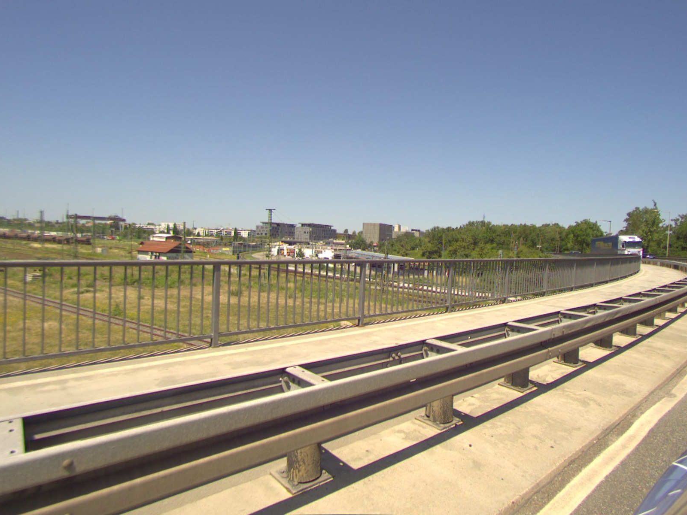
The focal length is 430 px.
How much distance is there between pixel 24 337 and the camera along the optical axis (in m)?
36.2

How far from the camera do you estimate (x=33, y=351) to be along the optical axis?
1282 inches

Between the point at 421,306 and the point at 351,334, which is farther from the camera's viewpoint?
the point at 351,334

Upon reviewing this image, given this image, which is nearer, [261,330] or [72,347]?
[72,347]

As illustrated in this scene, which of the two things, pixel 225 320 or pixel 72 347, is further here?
pixel 225 320

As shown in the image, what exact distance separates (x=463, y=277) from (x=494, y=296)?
53.0 inches

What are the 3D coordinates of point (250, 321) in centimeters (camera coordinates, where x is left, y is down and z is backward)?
(1015, 672, -4660)

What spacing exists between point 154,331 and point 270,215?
36.8m

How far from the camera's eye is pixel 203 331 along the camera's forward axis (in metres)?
41.9

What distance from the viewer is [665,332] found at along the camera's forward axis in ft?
23.6

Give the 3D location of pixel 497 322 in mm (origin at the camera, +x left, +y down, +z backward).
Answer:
(-2622, 1061, -7283)

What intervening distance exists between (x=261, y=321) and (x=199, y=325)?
664cm

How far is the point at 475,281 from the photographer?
28.5 ft

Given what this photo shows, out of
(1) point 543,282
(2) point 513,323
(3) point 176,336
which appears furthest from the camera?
(3) point 176,336

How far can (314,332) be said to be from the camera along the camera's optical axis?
1693 inches

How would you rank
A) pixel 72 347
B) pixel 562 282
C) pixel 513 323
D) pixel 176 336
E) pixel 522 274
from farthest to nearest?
pixel 176 336, pixel 72 347, pixel 562 282, pixel 522 274, pixel 513 323

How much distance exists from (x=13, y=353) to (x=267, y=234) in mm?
47149

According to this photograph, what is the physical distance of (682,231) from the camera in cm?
7451

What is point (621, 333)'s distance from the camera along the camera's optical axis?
6.87 metres

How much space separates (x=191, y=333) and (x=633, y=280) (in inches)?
1433

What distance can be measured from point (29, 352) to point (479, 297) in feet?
119

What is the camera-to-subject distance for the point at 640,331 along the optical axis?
6.97m

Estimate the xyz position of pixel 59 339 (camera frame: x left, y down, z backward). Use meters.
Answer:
(23.99, 6.67, -36.14)
